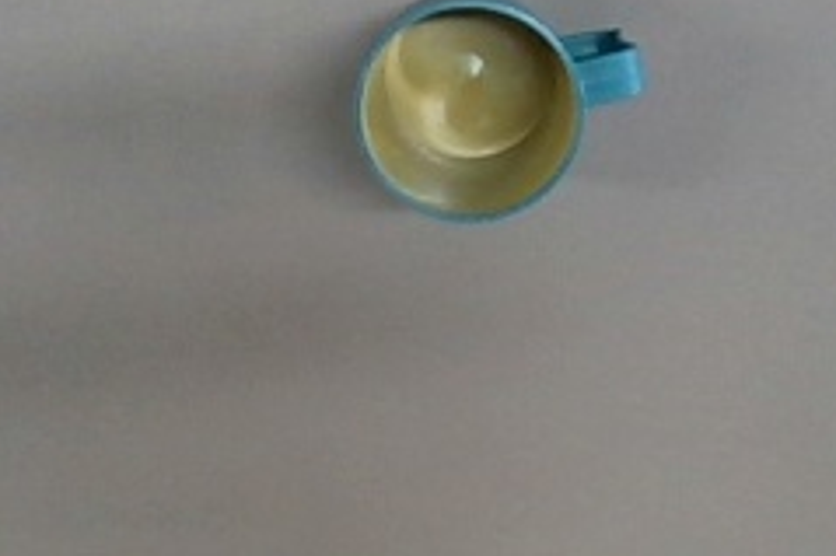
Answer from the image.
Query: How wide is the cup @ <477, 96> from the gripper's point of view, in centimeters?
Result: 9.3 cm.
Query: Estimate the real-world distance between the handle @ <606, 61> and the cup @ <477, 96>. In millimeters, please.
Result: 68 mm.
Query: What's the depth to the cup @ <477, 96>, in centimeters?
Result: 57.6 cm.
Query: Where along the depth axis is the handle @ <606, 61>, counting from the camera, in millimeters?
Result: 531 mm.
